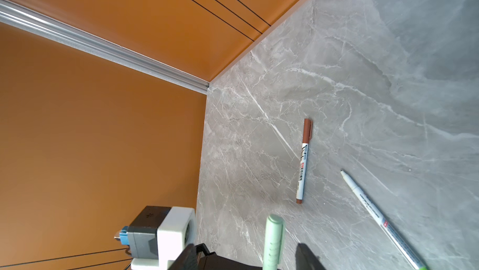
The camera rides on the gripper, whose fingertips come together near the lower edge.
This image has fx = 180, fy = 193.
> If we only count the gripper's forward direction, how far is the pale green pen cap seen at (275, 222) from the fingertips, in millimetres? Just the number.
36
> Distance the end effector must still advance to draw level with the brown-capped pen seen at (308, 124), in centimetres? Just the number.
23.7
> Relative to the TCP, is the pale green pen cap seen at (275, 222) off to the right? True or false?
True
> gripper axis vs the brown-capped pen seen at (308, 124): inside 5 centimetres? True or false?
False
